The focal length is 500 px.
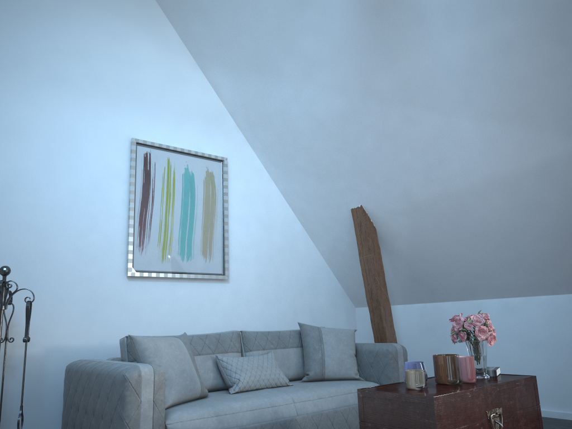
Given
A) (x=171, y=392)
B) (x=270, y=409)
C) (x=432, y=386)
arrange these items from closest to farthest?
(x=432, y=386) → (x=171, y=392) → (x=270, y=409)

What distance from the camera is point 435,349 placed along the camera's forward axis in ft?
15.8

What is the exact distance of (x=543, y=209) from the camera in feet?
12.0

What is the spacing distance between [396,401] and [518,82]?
2251 mm

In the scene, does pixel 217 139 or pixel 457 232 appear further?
pixel 217 139

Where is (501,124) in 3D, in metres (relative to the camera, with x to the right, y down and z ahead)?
(1.51, -0.63, 3.47)

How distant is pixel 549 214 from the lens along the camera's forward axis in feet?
11.9

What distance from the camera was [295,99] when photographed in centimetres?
442

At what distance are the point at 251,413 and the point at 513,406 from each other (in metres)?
1.53

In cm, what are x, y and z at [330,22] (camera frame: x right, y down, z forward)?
(34, -147, 378)

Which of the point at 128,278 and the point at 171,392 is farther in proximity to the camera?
the point at 128,278

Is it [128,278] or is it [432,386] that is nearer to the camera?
[432,386]

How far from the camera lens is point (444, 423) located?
2044 millimetres

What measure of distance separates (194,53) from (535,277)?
12.1 feet

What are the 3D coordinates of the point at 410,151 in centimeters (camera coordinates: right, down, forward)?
(101, -52, 403)

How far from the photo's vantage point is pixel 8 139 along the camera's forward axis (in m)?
3.67

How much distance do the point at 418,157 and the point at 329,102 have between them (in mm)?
878

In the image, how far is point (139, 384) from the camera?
8.68ft

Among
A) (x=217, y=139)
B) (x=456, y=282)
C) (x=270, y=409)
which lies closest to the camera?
(x=270, y=409)

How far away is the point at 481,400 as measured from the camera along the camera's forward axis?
2247mm

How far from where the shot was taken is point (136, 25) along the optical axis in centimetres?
454

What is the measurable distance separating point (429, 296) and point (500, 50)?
2492 millimetres

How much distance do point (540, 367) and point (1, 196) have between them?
4.37 metres
